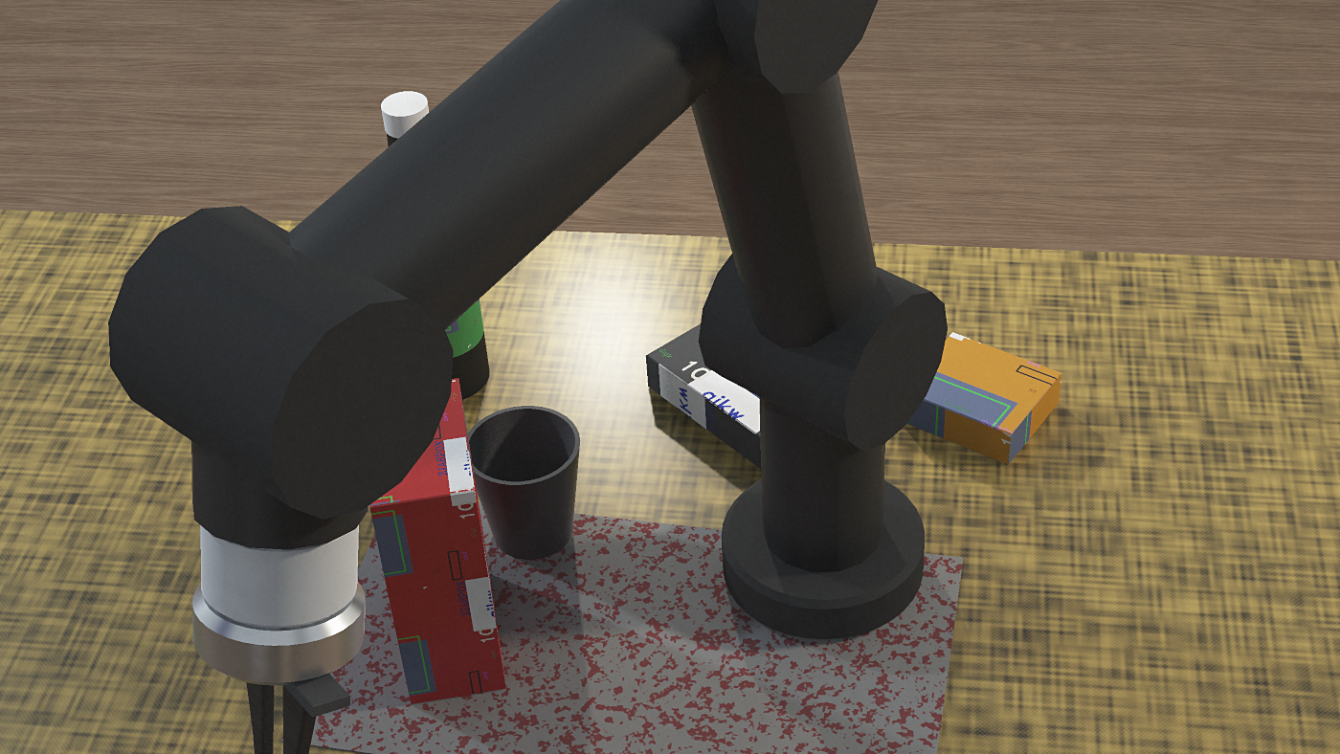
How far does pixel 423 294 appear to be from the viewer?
0.801 m

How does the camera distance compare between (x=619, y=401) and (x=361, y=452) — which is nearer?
(x=361, y=452)

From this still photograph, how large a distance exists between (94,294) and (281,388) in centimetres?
81.9

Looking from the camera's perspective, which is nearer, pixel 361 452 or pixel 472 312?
pixel 361 452

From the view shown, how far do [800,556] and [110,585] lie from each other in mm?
450

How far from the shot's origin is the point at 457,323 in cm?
134.4

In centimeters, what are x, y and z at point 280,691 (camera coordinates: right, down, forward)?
(-23.7, 19.2, 118.7)

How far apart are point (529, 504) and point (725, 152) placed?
339 mm

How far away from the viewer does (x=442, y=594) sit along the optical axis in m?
1.116

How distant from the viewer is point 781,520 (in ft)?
3.860

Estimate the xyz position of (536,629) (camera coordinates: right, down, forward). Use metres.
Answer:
(-0.083, 0.157, 1.213)

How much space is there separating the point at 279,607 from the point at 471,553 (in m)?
0.283

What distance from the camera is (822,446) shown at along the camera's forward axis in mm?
1123

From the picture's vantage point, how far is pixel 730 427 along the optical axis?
1320 millimetres

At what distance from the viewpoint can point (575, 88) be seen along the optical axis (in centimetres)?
82.9

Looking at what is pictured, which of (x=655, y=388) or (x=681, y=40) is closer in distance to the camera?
(x=681, y=40)

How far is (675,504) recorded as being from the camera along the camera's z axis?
4.243 ft
